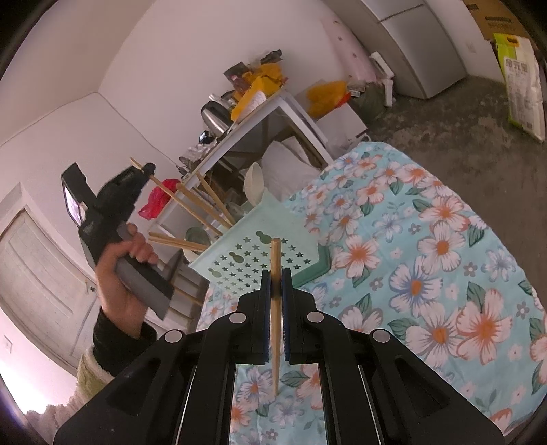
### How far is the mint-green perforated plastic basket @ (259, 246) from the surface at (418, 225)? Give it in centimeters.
Approx. 21.5 cm.

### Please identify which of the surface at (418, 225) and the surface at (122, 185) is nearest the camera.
The surface at (122, 185).

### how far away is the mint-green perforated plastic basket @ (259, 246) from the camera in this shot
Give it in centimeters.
Approx. 28.0 cm.

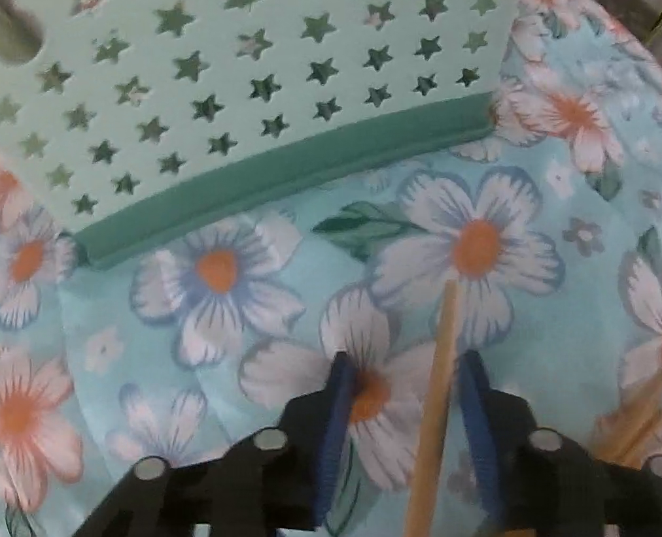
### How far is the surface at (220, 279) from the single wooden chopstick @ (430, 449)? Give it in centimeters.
Approx. 8.4 cm.

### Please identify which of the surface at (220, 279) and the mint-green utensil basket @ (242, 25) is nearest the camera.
The mint-green utensil basket @ (242, 25).

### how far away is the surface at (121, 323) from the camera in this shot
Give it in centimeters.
Approx. 13.0 cm.

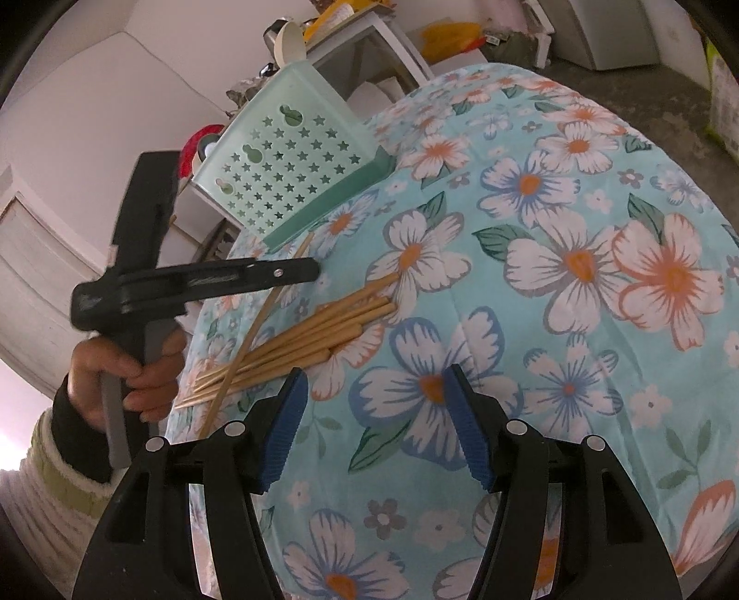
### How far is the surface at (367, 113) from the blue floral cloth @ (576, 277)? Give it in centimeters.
Approx. 142.2 cm.

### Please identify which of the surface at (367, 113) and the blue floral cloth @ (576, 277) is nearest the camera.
The blue floral cloth @ (576, 277).

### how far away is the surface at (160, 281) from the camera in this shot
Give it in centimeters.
Approx. 10.9 cm.

